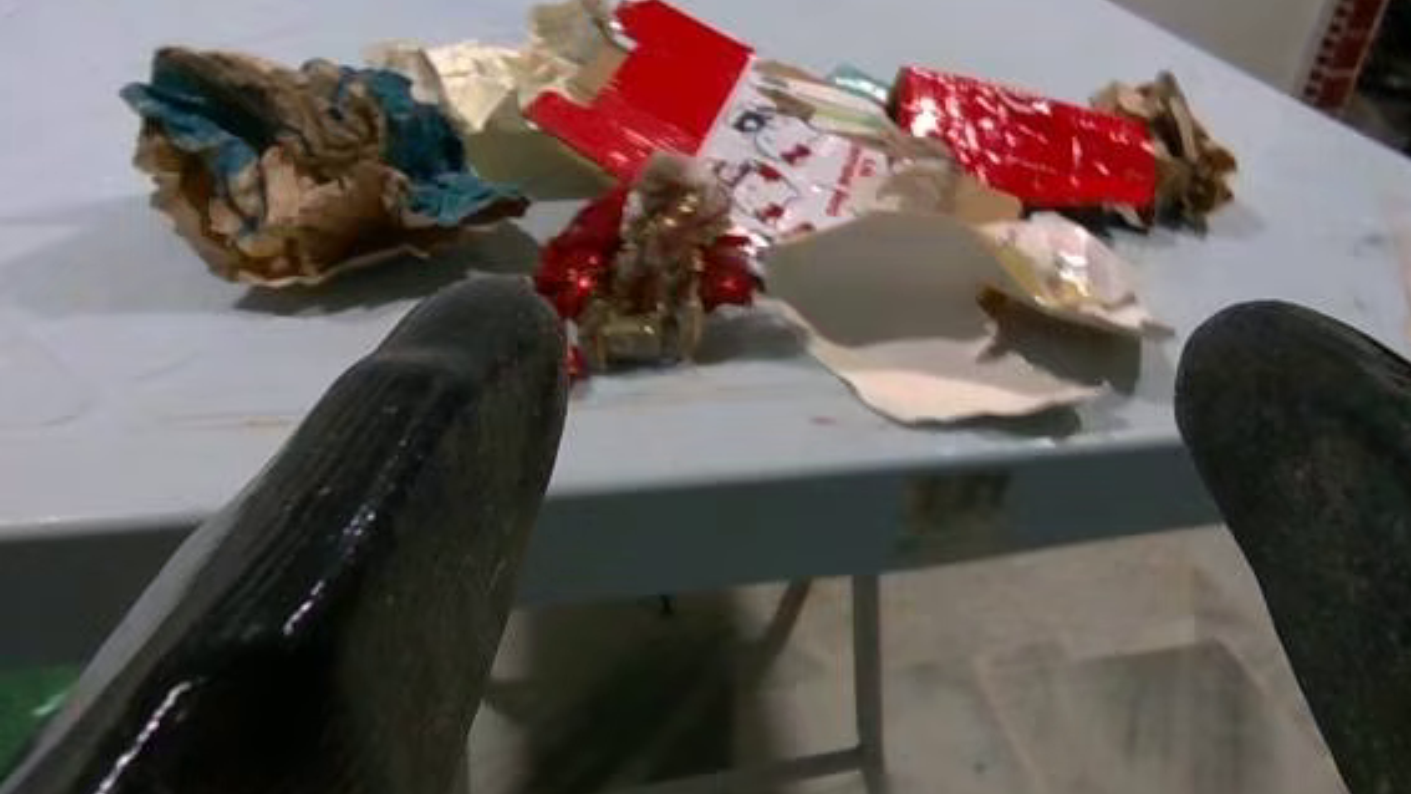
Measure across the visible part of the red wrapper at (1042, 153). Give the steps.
Physical size: about 11.2 cm
Opposite edges: (894, 113), (1154, 184)
Size in the image = sqrt((1154 - 894)^2 + (184 - 113)^2) = 270 px
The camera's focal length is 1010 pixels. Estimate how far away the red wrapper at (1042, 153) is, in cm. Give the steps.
Depth = focal length * physical size / size in the image = 1010 * 11.2 / 270 = 41.9 cm
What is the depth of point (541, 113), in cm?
32.9
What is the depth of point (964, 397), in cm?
30.0
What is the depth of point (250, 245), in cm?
29.0
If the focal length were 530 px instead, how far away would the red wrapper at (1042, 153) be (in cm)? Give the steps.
Depth = focal length * physical size / size in the image = 530 * 11.2 / 270 = 22.0 cm
